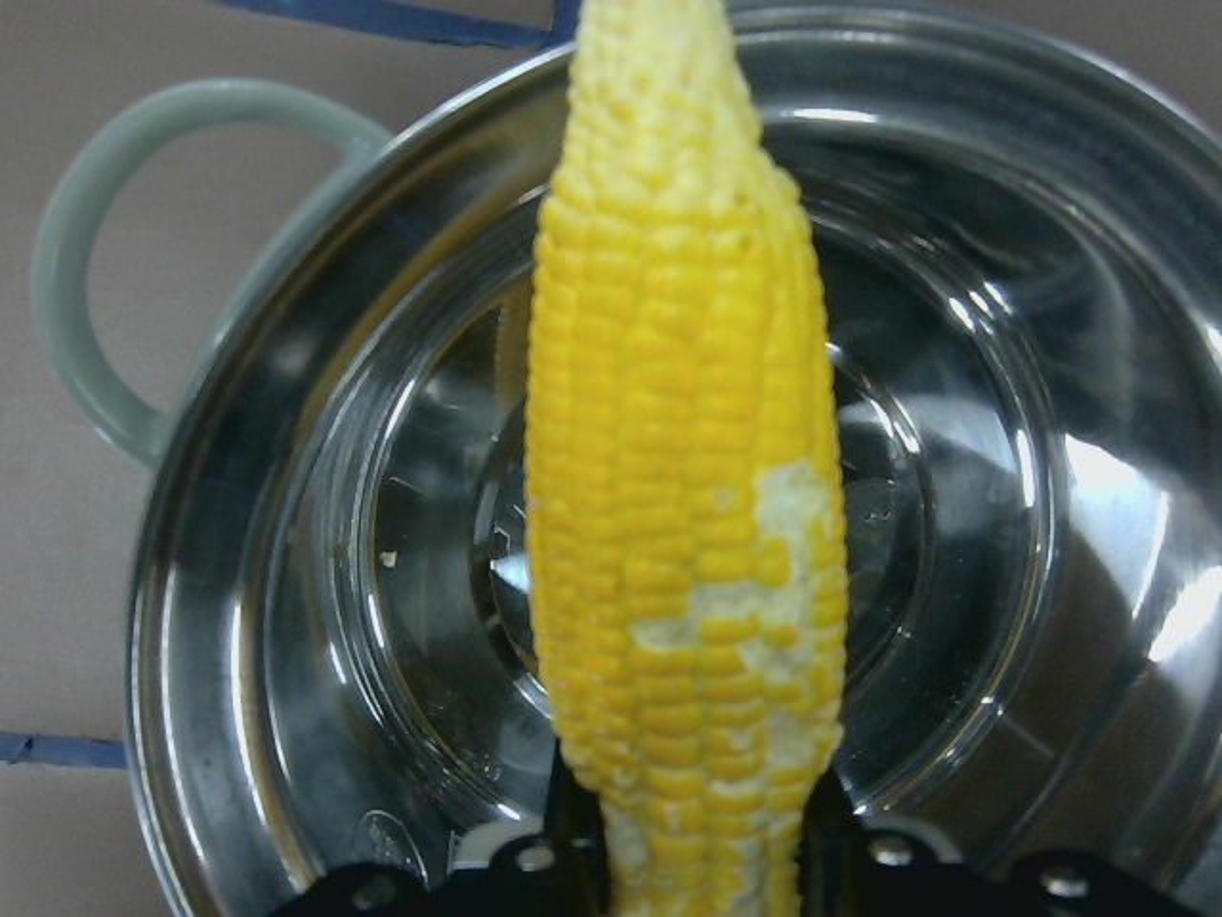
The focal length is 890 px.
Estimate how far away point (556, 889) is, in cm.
10.6
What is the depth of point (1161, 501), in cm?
21.1
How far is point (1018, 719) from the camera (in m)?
0.25
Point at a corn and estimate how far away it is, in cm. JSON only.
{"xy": [688, 497], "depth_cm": 11.0}
